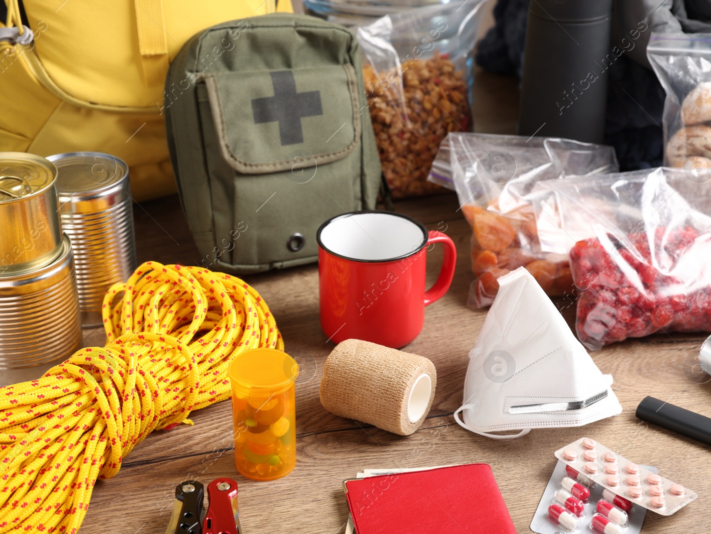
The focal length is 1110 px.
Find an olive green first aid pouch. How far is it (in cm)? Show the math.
Pixel: (270, 138)
Endpoints: (258, 271), (279, 13)
Apparent size = √((279 − 258)² + (271 − 13)²) = 259 px
Real size ≈ 21.0 cm
Distance from the camera = focal length × real size / apparent size = 1110 × 21.0 / 259 = 90.0 cm
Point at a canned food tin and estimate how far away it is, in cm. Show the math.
Pixel: (97, 224)
Endpoints: (90, 152), (102, 322)
Apparent size = √((102 − 90)² + (322 − 152)²) = 170 px
Real size ≈ 13.0 cm
Distance from the camera = focal length × real size / apparent size = 1110 × 13.0 / 170 = 84.9 cm
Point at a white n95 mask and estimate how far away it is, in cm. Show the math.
Pixel: (530, 368)
Endpoints: (498, 280), (556, 426)
Apparent size = √((556 − 498)² + (426 − 280)²) = 157 px
Real size ≈ 10.9 cm
Distance from the camera = focal length × real size / apparent size = 1110 × 10.9 / 157 = 77.1 cm
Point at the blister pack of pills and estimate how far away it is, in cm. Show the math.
Pixel: (622, 476)
Endpoints: (558, 449), (686, 504)
Apparent size = √((686 − 558)² + (504 − 449)²) = 139 px
Real size ≈ 9.1 cm
Distance from the camera = focal length × real size / apparent size = 1110 × 9.1 / 139 = 72.7 cm
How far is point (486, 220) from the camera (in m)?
0.921
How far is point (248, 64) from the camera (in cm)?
89.9
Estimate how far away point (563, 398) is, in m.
0.765
